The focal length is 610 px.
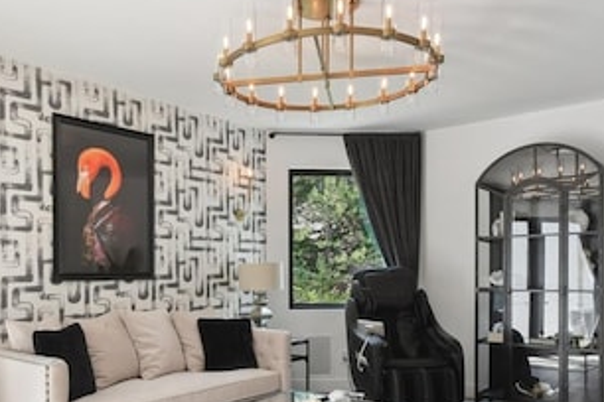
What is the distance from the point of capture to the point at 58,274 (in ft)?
12.5

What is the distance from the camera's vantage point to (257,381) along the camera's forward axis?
387cm

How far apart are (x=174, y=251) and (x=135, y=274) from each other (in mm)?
423

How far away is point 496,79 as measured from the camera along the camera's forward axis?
13.8 feet

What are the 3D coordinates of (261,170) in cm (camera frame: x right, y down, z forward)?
(-37, -26, 551)

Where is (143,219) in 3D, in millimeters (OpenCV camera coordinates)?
(-1157, 145, 4376)

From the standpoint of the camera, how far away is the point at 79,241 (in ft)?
13.0

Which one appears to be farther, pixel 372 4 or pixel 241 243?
pixel 241 243

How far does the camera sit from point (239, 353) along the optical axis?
4.06 metres

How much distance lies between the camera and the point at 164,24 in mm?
3204

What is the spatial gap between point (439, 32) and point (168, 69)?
1657mm

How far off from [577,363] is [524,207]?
1216 mm

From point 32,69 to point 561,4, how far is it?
298 cm

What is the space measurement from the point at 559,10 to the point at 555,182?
6.08ft

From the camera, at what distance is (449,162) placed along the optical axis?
5527 mm

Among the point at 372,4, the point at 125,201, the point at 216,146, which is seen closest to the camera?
the point at 372,4

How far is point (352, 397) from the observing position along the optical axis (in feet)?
10.7

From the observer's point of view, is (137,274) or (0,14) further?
(137,274)

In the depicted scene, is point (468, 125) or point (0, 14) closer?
point (0, 14)

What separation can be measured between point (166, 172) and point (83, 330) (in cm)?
148

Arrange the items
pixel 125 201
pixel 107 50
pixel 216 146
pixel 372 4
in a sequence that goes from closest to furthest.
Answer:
pixel 372 4 < pixel 107 50 < pixel 125 201 < pixel 216 146

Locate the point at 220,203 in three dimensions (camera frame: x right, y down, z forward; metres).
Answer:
(-0.69, 0.04, 5.05)

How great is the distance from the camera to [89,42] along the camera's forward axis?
3.43 m
